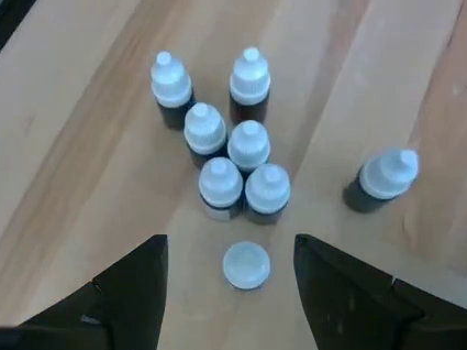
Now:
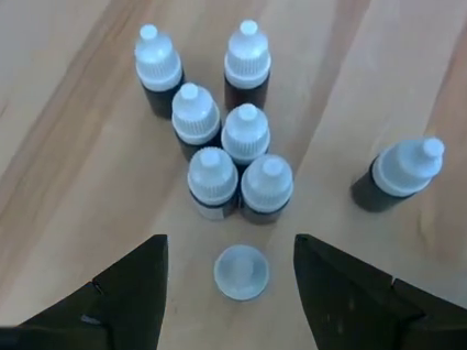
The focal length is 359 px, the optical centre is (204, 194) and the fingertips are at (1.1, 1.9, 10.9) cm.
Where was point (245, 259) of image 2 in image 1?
[249, 254]
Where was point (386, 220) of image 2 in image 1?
[373, 220]
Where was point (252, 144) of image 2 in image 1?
[254, 154]
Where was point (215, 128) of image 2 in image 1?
[222, 140]
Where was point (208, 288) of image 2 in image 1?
[216, 280]
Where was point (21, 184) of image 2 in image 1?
[48, 188]
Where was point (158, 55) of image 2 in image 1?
[172, 77]
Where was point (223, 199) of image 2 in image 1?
[230, 202]
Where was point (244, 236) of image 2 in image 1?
[248, 234]
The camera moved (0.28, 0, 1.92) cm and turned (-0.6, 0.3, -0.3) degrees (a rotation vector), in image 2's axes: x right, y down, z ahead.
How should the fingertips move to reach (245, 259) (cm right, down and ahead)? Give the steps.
Same point in image 1: (249, 254)
Lens distortion: small
With the camera's turn undone = (249, 254) rotated by (0.6, -0.3, 0.3) degrees = (247, 250)
Disparity in y = 250 - 259 = -9 px, too small to triangulate
Estimated depth ≈ 11.1 cm
Right of the camera = (x - centre x) · depth / focal length = (245 - 204) · 11.1 / 359 = 1.3 cm
Down from the camera = (y - centre y) · depth / focal length = (259 - 194) · 11.1 / 359 = 2.0 cm
From the fingertips = (right, down, depth) - fingertips = (1.3, 2.0, 11.1) - (1.1, 1.9, 10.9) = (0.2, 0.1, 0.2) cm
Would the fingertips close on that exact spot? yes
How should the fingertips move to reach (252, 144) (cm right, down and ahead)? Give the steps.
Same point in image 1: (254, 154)
Lens distortion: small
With the camera's turn undone = (254, 154) rotated by (0.6, -0.3, 0.3) degrees = (252, 150)
Disparity in y = 150 - 144 = 6 px, too small to triangulate
Estimated depth ≈ 12.2 cm
Right of the camera = (x - centre x) · depth / focal length = (252 - 204) · 12.2 / 359 = 1.6 cm
Down from the camera = (y - centre y) · depth / focal length = (144 - 194) · 12.2 / 359 = -1.7 cm
From the fingertips = (right, down, depth) - fingertips = (1.6, -1.7, 12.2) - (1.1, 1.9, 10.9) = (0.5, -3.6, 1.3) cm
Would the fingertips close on that exact spot? no
